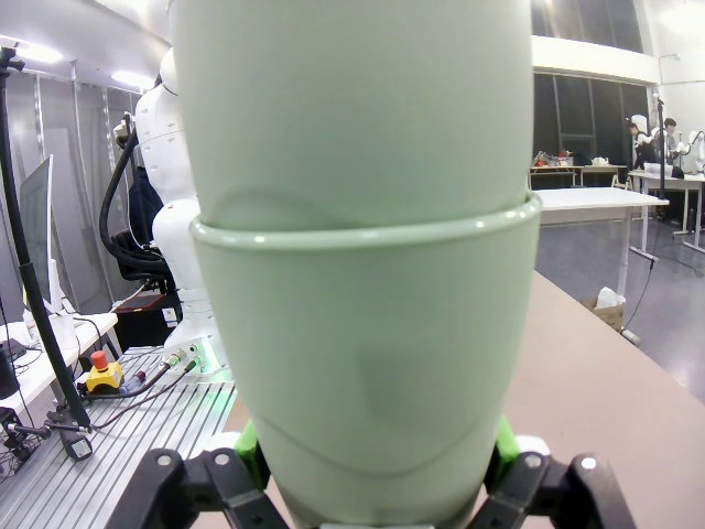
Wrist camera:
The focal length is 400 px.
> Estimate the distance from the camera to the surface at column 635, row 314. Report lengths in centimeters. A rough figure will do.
230cm
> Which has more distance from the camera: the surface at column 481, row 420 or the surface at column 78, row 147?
the surface at column 78, row 147
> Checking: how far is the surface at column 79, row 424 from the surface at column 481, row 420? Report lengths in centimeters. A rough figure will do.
68cm
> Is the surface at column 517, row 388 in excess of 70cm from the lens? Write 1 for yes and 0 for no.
0
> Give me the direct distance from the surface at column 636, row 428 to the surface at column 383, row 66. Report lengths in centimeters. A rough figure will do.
47cm
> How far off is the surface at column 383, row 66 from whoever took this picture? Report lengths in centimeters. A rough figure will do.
5cm
